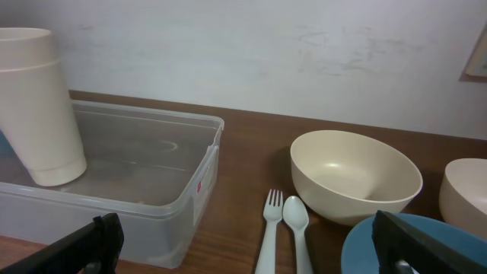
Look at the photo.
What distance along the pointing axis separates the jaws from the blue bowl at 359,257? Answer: Roughly 89 mm ahead of the tips.
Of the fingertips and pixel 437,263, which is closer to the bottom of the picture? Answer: Pixel 437,263 is closer to the bottom edge than the fingertips.
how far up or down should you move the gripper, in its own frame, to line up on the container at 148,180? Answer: You'd move 148 mm down.
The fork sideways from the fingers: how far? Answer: Looks like 41 mm right.
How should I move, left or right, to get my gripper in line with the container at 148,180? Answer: The answer is left.
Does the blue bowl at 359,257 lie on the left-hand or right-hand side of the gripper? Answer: For the blue bowl at 359,257, it's right.
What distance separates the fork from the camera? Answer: Close to 329 mm.
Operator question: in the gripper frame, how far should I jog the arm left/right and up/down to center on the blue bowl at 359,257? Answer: Move the gripper 109 mm right and 126 mm down.
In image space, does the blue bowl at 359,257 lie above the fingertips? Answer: No.
